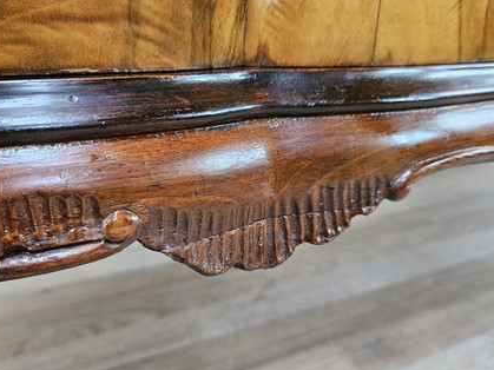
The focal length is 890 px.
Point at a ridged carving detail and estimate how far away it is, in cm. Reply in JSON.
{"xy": [262, 226], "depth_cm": 41.3}
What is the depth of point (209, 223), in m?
0.40
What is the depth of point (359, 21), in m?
0.42
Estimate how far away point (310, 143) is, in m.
0.41
